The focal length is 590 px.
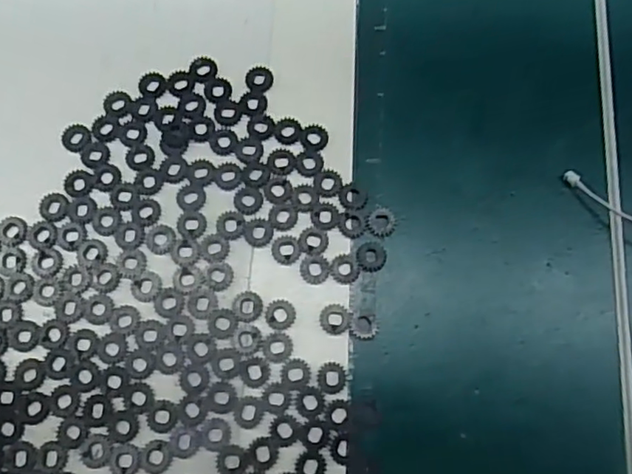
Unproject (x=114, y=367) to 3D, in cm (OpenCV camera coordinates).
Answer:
(-6.9, 4.4, 20.1)

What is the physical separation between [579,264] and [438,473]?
8.9 cm

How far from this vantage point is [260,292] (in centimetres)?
20.8

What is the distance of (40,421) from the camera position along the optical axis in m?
0.198

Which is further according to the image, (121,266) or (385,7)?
(385,7)

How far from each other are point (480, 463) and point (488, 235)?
0.258ft

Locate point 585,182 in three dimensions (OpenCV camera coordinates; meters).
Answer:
(0.100, -0.020, 0.219)

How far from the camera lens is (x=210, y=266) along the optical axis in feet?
0.688

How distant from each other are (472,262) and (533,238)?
25 millimetres

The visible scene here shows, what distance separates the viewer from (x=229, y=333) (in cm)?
20.4

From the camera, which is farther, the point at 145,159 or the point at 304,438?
the point at 145,159

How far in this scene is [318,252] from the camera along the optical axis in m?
0.211

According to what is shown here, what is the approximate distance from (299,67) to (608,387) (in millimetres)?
162

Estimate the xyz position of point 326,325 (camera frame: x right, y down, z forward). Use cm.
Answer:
(0.4, 3.1, 20.5)

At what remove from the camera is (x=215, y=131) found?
22.2cm

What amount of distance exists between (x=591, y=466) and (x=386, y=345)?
3.07 inches

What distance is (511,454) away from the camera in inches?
7.78

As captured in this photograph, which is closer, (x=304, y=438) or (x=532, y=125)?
(x=304, y=438)

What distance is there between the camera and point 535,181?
0.722ft

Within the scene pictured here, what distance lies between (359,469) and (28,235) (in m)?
0.142

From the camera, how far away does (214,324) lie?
0.205 meters
